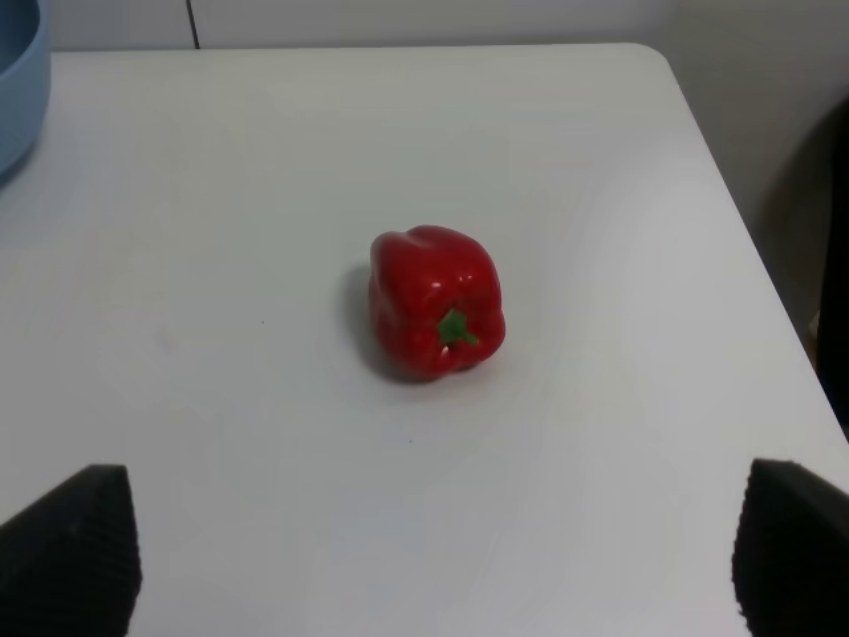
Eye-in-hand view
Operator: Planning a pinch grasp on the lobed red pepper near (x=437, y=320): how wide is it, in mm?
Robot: Looks like 73 mm.
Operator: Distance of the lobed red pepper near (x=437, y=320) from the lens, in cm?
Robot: Roughly 42.0 cm from the viewpoint.
